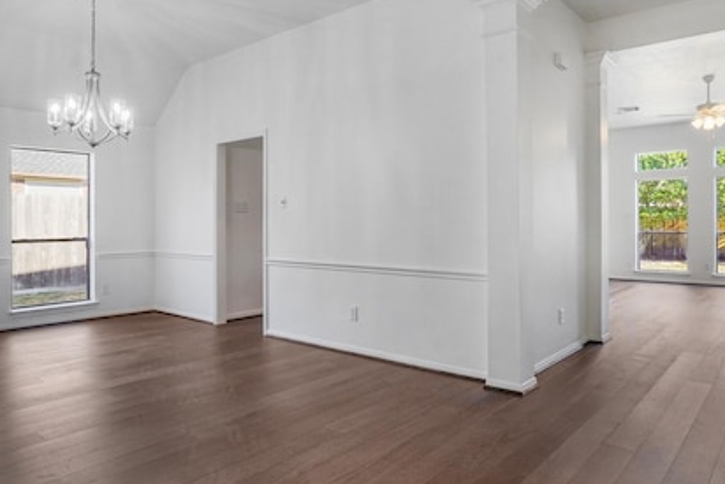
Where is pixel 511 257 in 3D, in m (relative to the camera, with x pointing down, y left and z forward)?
(0.12, -1.05, 3.78)

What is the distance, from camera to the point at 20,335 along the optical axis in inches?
225

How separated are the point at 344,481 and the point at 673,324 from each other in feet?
17.1

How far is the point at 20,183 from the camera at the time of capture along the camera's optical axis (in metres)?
6.25

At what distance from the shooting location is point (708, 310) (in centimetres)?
711

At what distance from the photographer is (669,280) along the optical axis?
10.5 metres

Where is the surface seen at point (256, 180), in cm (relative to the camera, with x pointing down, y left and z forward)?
(-79, 138, 685)

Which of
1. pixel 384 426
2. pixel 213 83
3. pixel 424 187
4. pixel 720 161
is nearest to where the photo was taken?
pixel 384 426

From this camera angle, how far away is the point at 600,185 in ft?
17.0

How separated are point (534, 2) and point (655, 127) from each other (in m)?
8.14

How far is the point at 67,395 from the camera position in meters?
3.68

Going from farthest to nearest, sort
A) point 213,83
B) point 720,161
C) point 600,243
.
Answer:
point 720,161 > point 213,83 > point 600,243

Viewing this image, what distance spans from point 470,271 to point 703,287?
767cm

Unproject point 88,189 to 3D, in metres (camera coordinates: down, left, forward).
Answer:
(-0.67, 3.53, 6.80)

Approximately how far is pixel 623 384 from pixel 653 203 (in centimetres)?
808

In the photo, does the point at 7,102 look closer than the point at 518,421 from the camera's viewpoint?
No

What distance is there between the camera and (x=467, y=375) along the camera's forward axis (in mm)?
4082

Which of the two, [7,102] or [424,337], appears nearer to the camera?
[424,337]

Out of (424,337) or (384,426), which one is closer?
(384,426)

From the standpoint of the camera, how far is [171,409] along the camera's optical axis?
134 inches

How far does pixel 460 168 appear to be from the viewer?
4.10m

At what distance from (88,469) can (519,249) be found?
9.63 ft

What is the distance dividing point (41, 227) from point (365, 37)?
458 cm
